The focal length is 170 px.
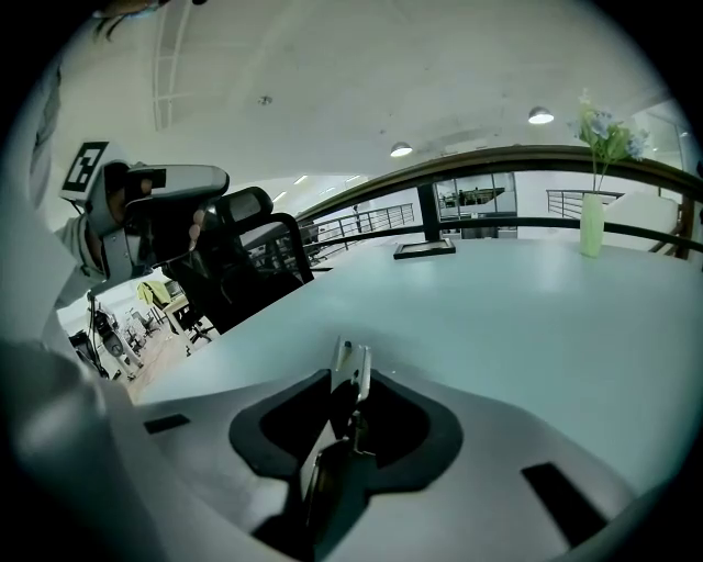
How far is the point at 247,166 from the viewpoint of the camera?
7.068 ft

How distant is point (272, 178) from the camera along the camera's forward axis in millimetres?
2687

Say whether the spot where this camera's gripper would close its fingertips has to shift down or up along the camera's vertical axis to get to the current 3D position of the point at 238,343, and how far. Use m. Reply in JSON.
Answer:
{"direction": "down", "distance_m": 0.037}

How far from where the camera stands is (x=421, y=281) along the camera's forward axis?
0.27m

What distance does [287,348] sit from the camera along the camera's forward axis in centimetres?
20.0

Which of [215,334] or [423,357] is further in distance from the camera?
[215,334]

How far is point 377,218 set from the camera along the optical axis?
4.59m

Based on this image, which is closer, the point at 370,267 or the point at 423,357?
the point at 423,357

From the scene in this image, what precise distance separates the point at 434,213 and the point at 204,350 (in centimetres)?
76.0

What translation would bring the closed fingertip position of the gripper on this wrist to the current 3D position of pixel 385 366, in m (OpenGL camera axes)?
(0.037, -0.016, -0.034)

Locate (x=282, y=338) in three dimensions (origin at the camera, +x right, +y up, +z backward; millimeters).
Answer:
(-99, -71, -224)

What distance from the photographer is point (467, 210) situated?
4.50 meters

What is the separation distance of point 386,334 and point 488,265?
9.54 inches

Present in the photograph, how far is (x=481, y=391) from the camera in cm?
9.0

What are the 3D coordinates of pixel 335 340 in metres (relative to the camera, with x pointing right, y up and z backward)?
(-0.019, -0.061, -0.191)

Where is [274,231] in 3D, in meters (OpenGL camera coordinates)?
(-0.324, 0.242, -0.636)

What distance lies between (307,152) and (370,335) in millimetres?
3718

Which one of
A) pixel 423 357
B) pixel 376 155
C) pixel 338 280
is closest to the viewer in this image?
pixel 423 357

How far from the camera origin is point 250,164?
2.16 metres

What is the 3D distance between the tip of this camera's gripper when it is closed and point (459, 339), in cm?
11.5

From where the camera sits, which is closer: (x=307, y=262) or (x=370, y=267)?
(x=370, y=267)

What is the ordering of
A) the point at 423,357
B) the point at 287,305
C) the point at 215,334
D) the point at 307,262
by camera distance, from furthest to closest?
the point at 215,334 > the point at 307,262 > the point at 287,305 > the point at 423,357

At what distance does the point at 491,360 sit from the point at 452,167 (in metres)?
0.56

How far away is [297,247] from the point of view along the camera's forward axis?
2.269 feet

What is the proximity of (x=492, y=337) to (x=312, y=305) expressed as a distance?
26.6 centimetres

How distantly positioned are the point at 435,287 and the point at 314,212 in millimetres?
839

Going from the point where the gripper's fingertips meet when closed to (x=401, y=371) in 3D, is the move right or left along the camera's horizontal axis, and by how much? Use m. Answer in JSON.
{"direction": "right", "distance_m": 0.049}
